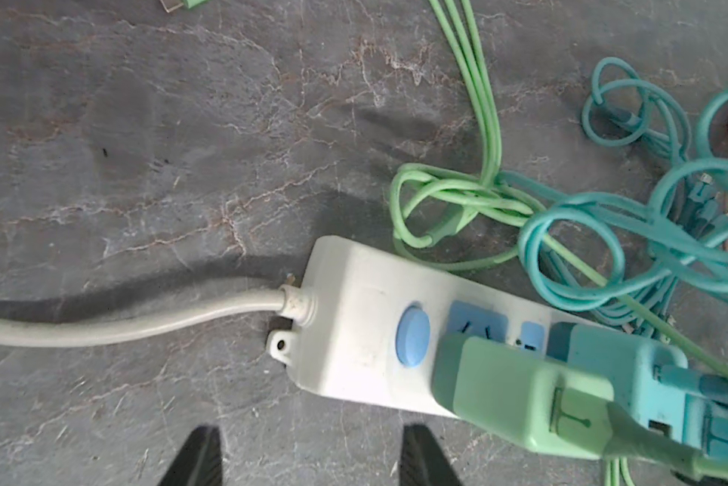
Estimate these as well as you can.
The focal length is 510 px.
Prompt: from the fingertips, is the small white power strip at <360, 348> under 1.6 in away
1) Yes 2) No
Response: 2

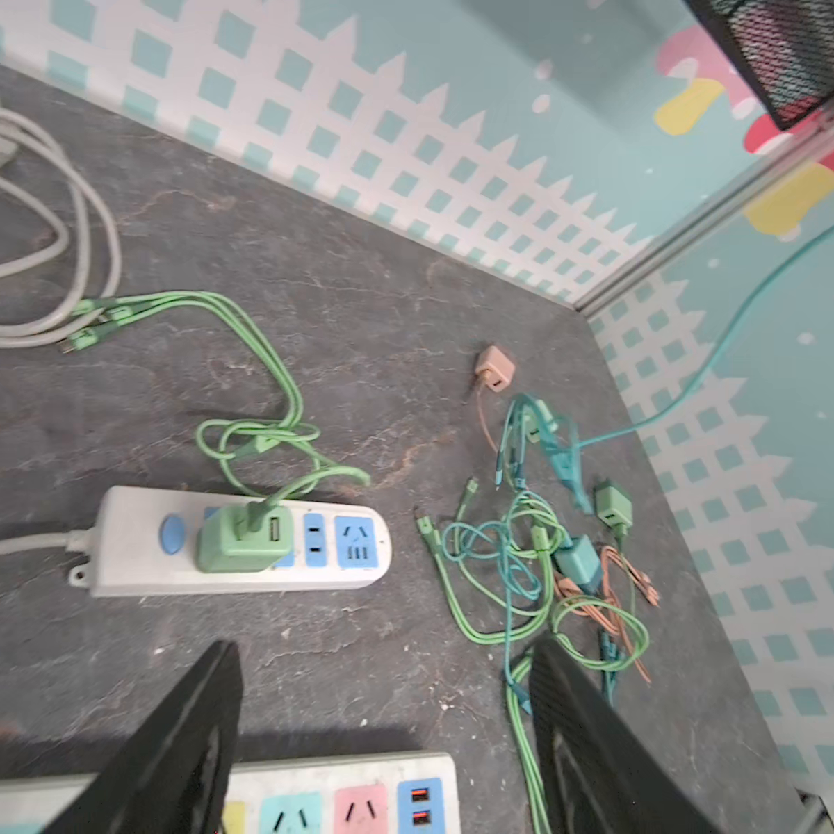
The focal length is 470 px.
Prompt: from the fingertips, is the plug at <245, 540> under 3 in away
1) No 2) Yes
Response: 1

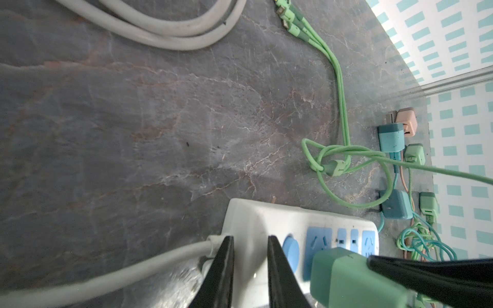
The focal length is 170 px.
Prompt: from the fingertips, is the plug at <406, 116> under 30 in away
1) No 2) Yes
Response: 2

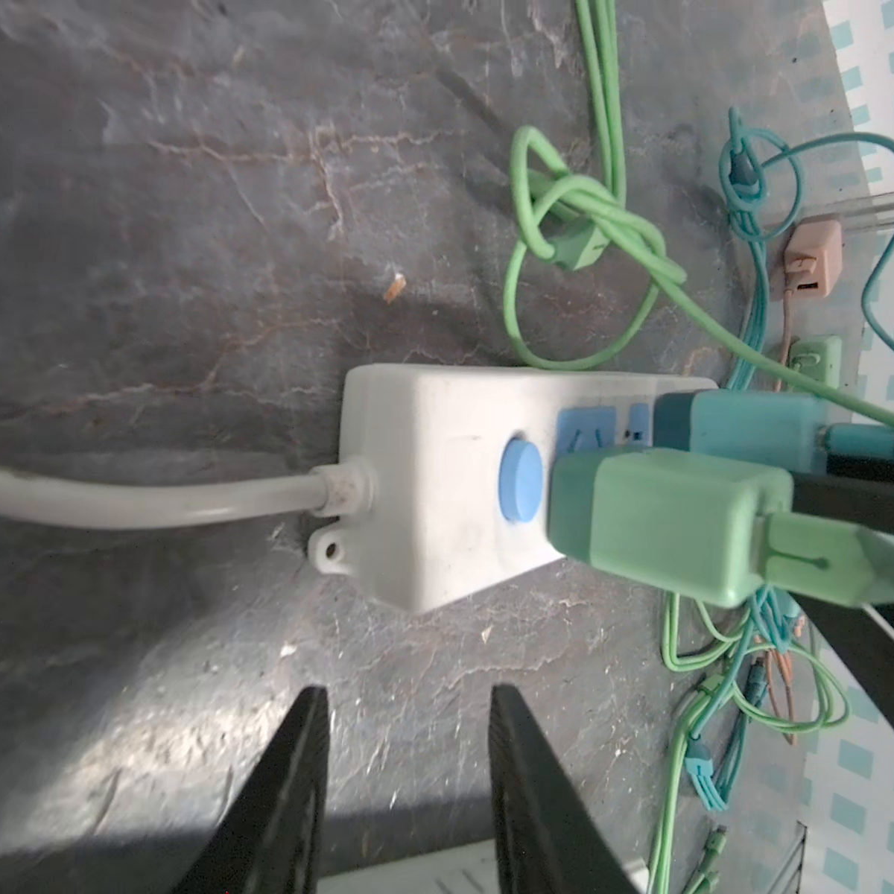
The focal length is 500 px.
Prompt: from the fingertips, is the white power strip at <432, 423> under 5 in away
1) Yes 2) No
Response: 1

